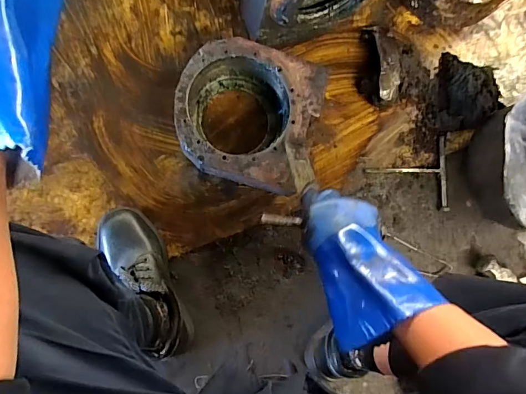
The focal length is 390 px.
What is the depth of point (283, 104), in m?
0.64
